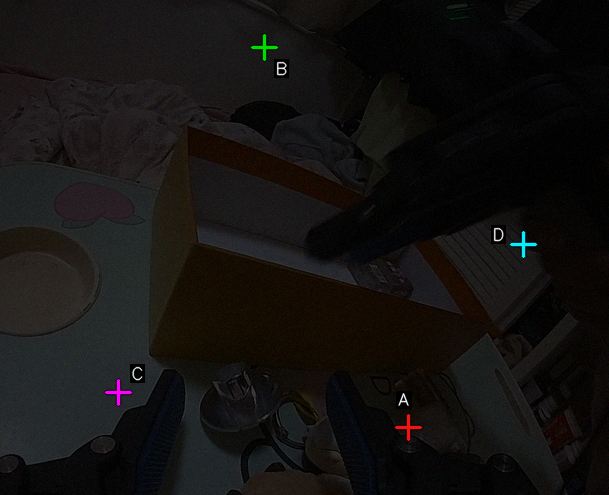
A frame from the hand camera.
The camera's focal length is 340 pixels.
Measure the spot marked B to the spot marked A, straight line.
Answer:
147.4 cm.
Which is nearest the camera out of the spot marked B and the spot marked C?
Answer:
The spot marked C.
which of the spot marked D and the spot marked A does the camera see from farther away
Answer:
The spot marked D.
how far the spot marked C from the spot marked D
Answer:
94.4 cm.
